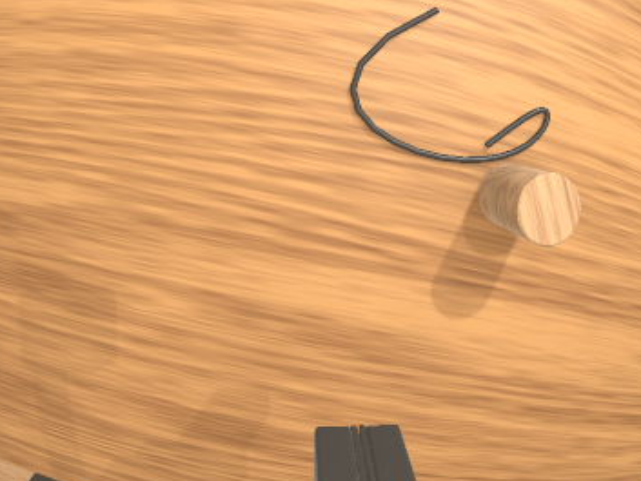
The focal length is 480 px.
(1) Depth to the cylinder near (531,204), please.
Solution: 9.3 inches.
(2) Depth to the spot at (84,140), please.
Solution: 11.2 inches.
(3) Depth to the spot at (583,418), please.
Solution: 13.4 inches.
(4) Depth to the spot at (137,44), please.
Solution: 10.7 inches.
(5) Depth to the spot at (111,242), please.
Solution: 11.8 inches.
